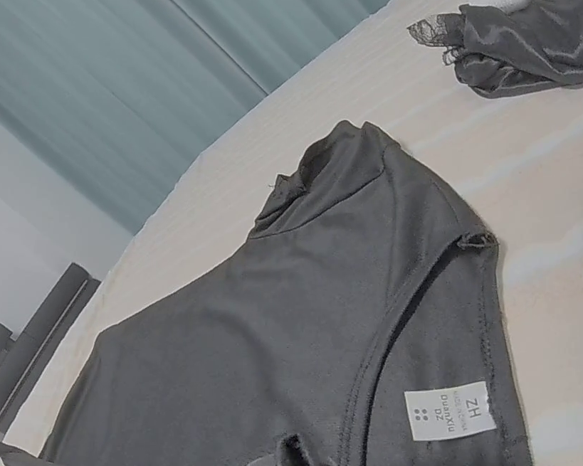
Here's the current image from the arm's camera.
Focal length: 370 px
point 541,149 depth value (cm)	19.3
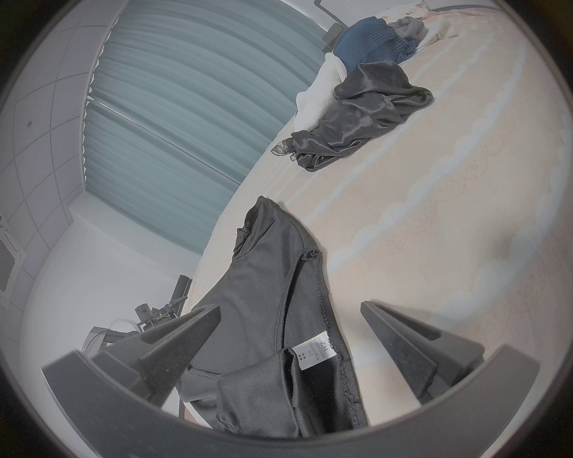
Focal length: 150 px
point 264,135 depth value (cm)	132.2
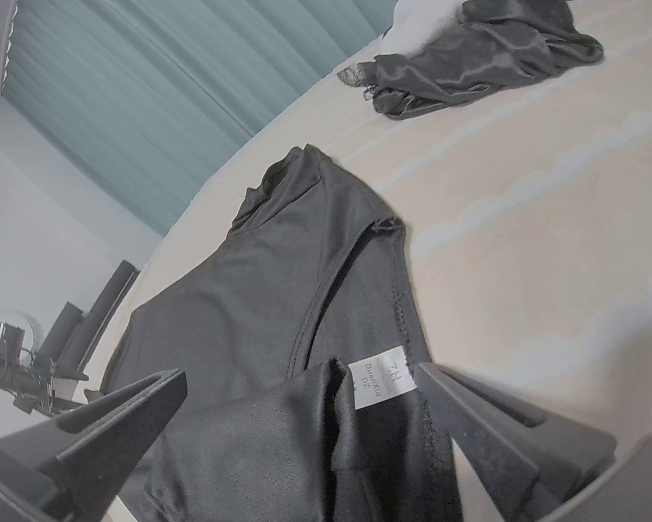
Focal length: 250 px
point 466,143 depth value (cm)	15.8
